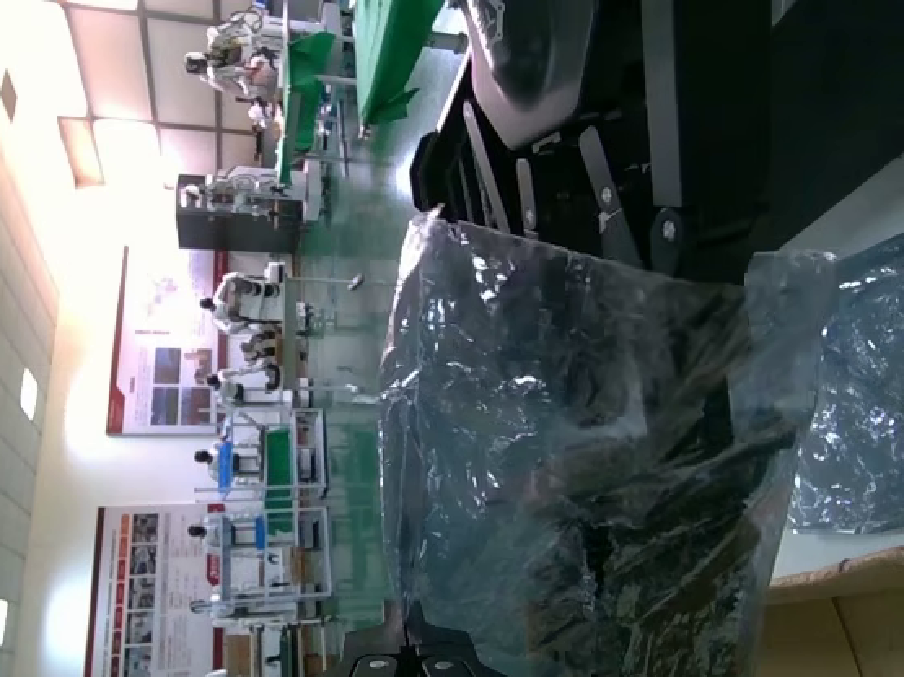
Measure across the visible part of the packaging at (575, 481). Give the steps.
Actual size ≈ 13.0 cm
Opposite edges: (382, 446), (784, 519)
Size in the image = √((784 - 382)² + (519 - 446)²) = 409 px
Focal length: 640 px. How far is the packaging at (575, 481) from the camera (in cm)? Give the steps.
Distance from the camera = focal length · actual size / size in the image = 640 · 13.0 / 409 = 20.3 cm
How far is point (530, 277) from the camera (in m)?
0.194
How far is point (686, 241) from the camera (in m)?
0.174
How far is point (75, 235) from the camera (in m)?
8.043
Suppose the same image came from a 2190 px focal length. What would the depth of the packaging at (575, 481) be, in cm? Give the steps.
Distance from the camera = focal length · actual size / size in the image = 2190 · 13.0 / 409 = 69.6 cm
